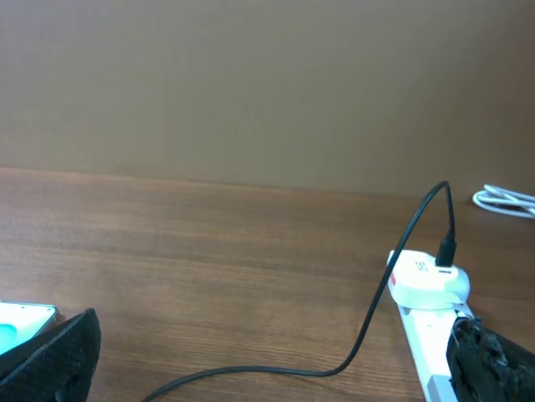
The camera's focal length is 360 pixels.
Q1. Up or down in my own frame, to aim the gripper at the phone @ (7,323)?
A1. Down

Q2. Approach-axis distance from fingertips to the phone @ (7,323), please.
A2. About 17.0 cm

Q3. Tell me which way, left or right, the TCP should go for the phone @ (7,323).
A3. Left

